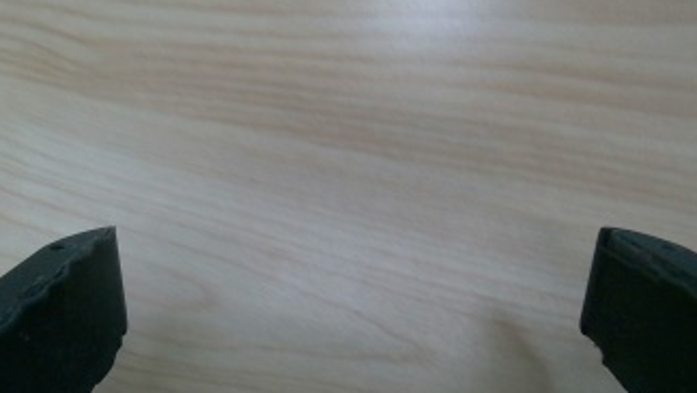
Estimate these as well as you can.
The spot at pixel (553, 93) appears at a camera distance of 15 centimetres.
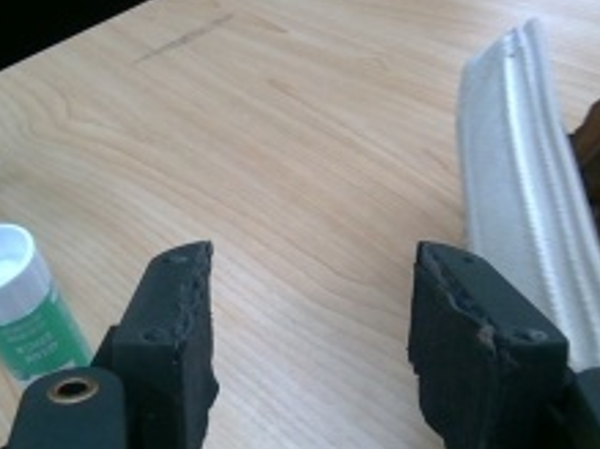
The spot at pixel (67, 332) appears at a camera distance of 17 centimetres.
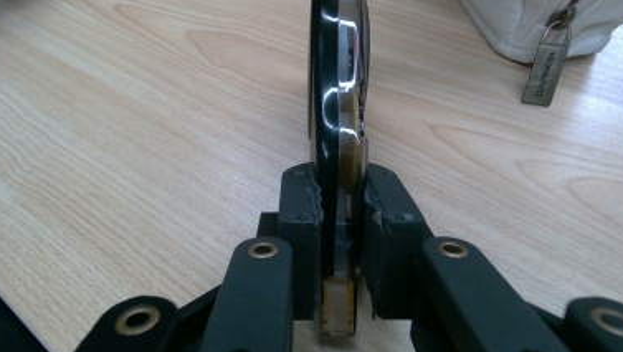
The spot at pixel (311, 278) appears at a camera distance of 7 centimetres.
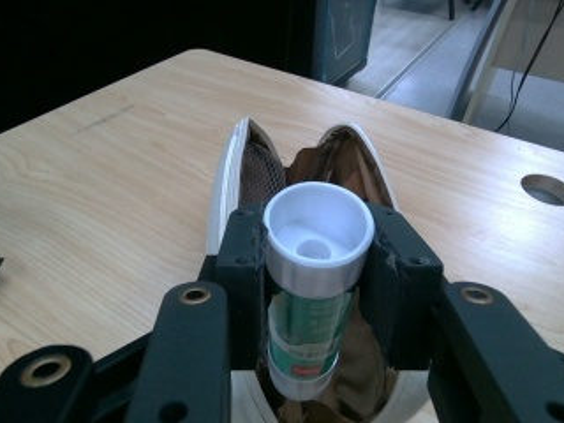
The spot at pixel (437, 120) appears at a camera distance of 48 centimetres.
